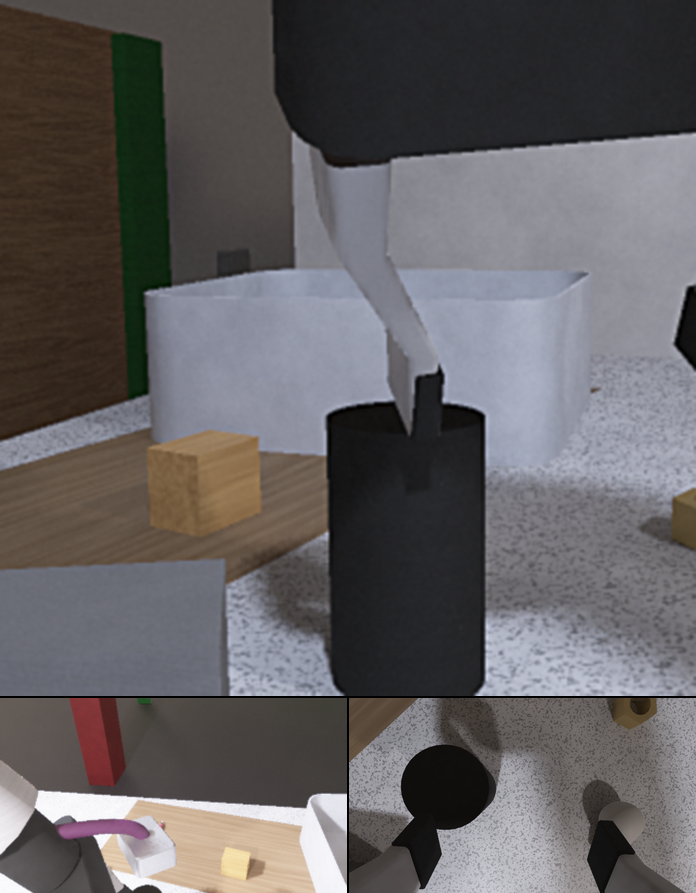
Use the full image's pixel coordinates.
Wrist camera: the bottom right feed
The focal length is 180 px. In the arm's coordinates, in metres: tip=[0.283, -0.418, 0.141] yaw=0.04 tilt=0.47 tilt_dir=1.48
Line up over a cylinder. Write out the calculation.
Cylinder: pixel (447, 786)
Spot straight below the gripper: (510, 814)
Offset right in the picture: about -0.037 m
Offset up in the picture: about 0.025 m
Picture right, in the arm's axes = (cos(yaw), sin(yaw)) = (cos(0.04), sin(0.04)) = (0.999, 0.040)
Picture up, in the arm's axes = (-sin(yaw), cos(yaw)) = (-0.040, 0.999)
Move = offset right * picture right + offset up * picture up = -0.037 * (0.999, 0.040) + 0.025 * (-0.040, 0.999) = (-0.038, 0.023) m
Target = tip + move = (0.283, -0.418) + (-0.038, 0.023) = (0.245, -0.395) m
Length of the move = sqrt((-0.038)^2 + 0.023^2) = 0.044 m
Lined up to begin with (within 0.02 m)? 0.044 >= 0.02, so no
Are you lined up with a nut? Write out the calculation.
Nut: pixel (628, 716)
Spot straight below the gripper: (510, 814)
Offset right in the picture: about 0.103 m
Offset up in the picture: about 0.096 m
Picture right, in the arm's axes = (cos(yaw), sin(yaw)) = (cos(0.04), sin(0.04)) = (0.999, 0.040)
Picture up, in the arm's axes = (-sin(yaw), cos(yaw)) = (-0.040, 0.999)
Move = offset right * picture right + offset up * picture up = 0.103 * (0.999, 0.040) + 0.096 * (-0.040, 0.999) = (0.099, 0.100) m
Target = tip + move = (0.283, -0.418) + (0.099, 0.100) = (0.382, -0.318) m
Length of the move = sqrt(0.099^2 + 0.100^2) = 0.141 m
Lined up (within 0.02 m)? 0.141 >= 0.02, so no
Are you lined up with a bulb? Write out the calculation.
Bulb: pixel (624, 819)
Spot straight below the gripper: (510, 814)
Offset right in the picture: about 0.093 m
Offset up in the picture: about 0.004 m
Picture right, in the arm's axes = (cos(yaw), sin(yaw)) = (cos(0.04), sin(0.04)) = (0.999, 0.040)
Picture up, in the arm's axes = (-sin(yaw), cos(yaw)) = (-0.040, 0.999)
Move = offset right * picture right + offset up * picture up = 0.093 * (0.999, 0.040) + 0.004 * (-0.040, 0.999) = (0.093, 0.008) m
Target = tip + move = (0.283, -0.418) + (0.093, 0.008) = (0.376, -0.410) m
Length of the move = sqrt(0.093^2 + 0.008^2) = 0.093 m
Lined up (within 0.02 m)? 0.093 >= 0.02, so no
